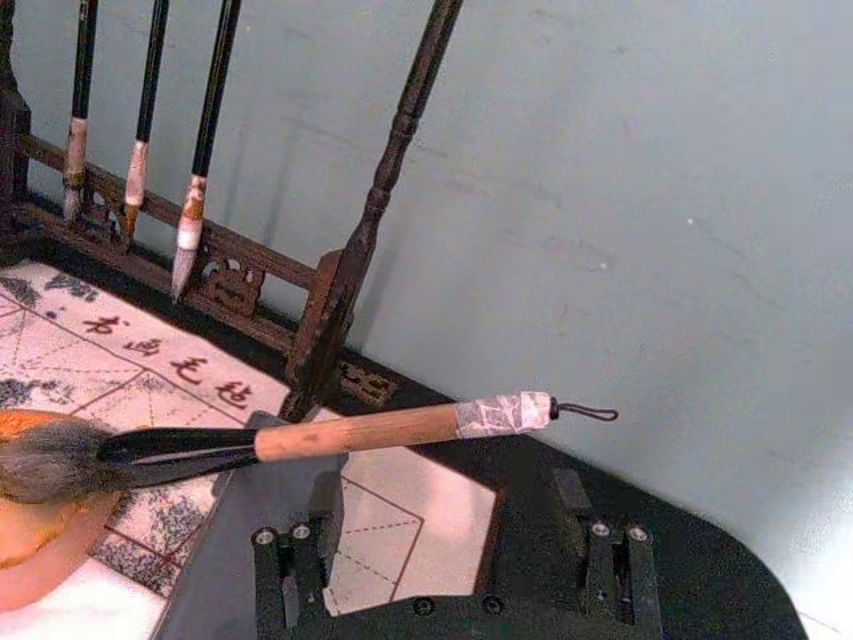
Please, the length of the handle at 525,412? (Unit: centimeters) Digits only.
11.5

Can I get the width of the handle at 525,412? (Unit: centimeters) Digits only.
1.2

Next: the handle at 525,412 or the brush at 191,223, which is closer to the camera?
handle

